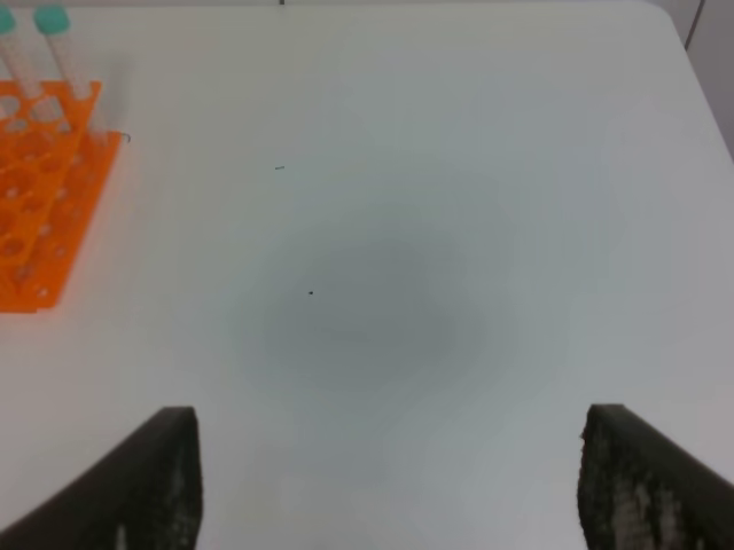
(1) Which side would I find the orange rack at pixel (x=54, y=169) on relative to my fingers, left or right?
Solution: left
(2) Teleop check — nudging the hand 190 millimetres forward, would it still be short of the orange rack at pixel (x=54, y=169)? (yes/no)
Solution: yes
